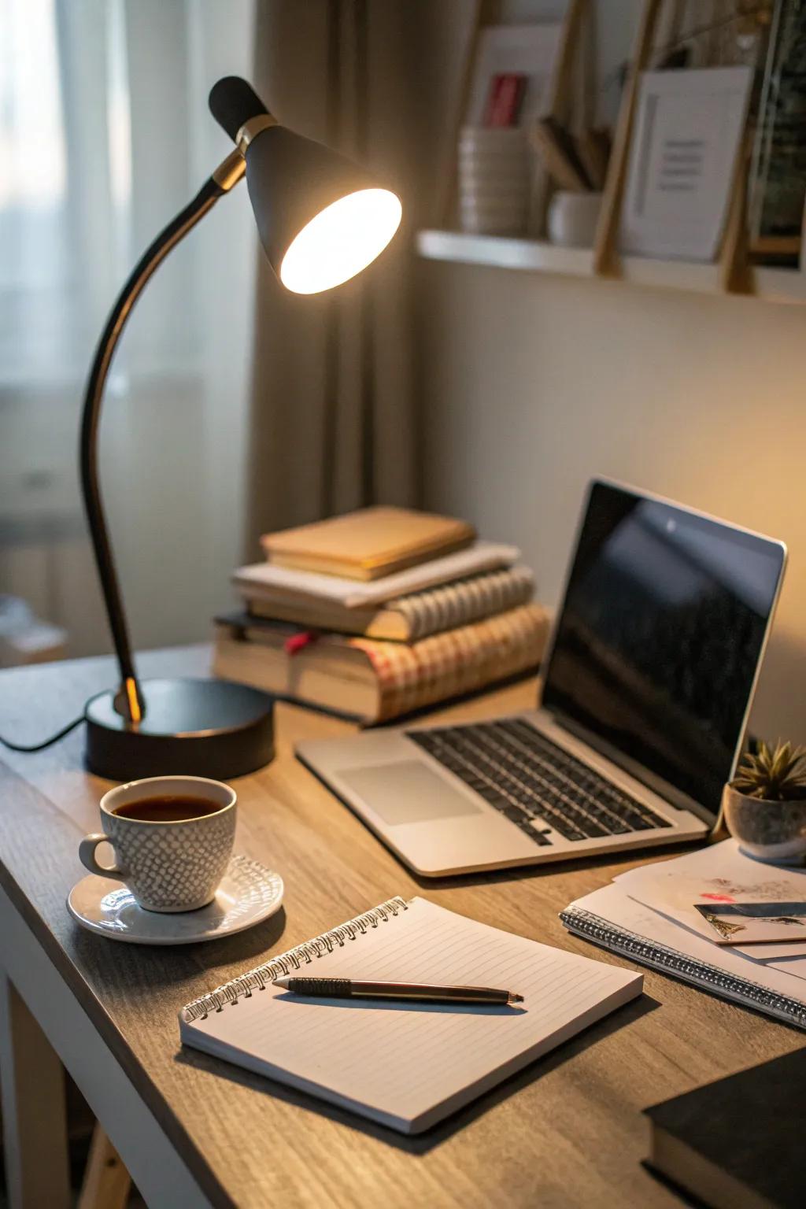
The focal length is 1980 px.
What depth does the camera see the hardcover book at column 377, row 663 at in m? Digits only. 1.5
Is it the laptop keyboard at column 537, row 781 or the ballpoint pen at column 397, row 990 that's farther from the camera? laptop keyboard
Check whether the distance from the camera to the desk lamp at column 304, row 260 is below 3 m. Yes
How far away from the viewer does the notepad with yellow pages at column 405, row 1037 sit in m? Digits only. 1.1
Of the two, the surface at column 343, row 689 and the surface at column 767, row 560, which is closest to the camera? surface at column 767, row 560
Ranking the surface at column 24, row 364 and the surface at column 637, row 671 by distance from the camera, which comes out farther? surface at column 24, row 364
